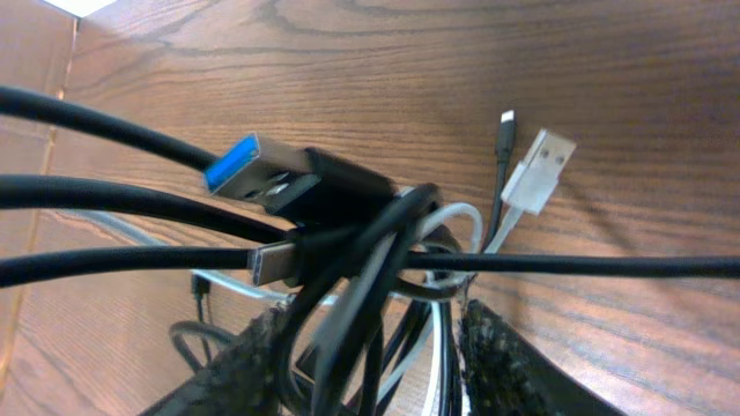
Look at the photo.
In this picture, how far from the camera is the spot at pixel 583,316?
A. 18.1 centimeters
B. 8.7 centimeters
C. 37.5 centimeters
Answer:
A. 18.1 centimeters
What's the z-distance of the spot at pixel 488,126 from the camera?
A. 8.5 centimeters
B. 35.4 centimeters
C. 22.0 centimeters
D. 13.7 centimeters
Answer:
C. 22.0 centimeters
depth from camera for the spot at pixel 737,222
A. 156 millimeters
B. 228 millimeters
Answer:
A. 156 millimeters
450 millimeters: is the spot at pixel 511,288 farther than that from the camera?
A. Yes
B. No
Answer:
B. No
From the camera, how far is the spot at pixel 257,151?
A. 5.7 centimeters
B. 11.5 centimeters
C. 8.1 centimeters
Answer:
C. 8.1 centimeters
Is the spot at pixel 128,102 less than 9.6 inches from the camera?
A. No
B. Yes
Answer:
A. No
